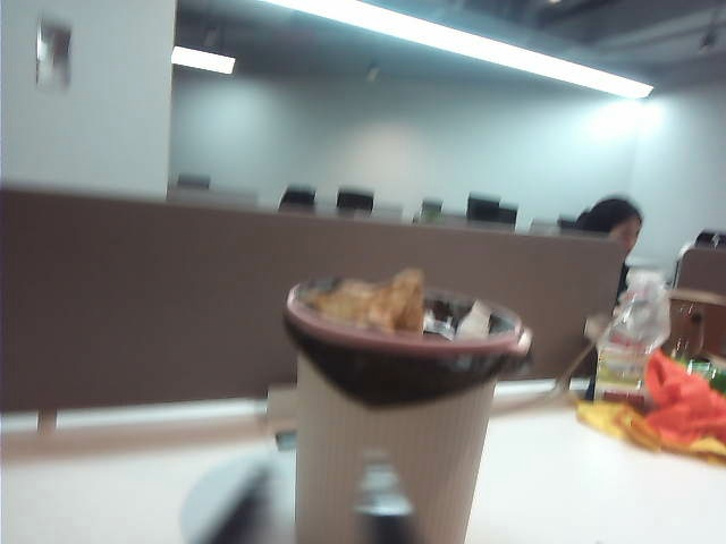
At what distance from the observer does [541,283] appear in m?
1.075

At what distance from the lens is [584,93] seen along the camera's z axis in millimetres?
5229

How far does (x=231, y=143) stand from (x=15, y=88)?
8.639 ft

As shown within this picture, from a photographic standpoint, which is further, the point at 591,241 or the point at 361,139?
the point at 361,139

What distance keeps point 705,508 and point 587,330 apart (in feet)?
1.557

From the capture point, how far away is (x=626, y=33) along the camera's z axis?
4559 millimetres

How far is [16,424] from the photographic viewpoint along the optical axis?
76.7cm

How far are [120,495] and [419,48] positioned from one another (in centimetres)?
479.9

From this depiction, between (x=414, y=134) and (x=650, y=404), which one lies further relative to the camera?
(x=414, y=134)

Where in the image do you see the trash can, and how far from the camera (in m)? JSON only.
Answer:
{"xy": [397, 431], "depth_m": 0.469}

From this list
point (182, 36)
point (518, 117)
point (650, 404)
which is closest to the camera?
point (650, 404)

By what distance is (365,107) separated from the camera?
4701 millimetres

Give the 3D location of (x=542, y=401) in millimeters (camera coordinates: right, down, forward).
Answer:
(354, 268, 1075)

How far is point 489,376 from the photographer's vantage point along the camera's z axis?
467 millimetres

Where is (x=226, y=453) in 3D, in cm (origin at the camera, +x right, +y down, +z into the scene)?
(-21.1, 26.1, 74.5)

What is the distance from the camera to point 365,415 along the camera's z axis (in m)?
0.471

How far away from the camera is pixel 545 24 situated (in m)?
4.668

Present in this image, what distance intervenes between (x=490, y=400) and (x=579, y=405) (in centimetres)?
61.7
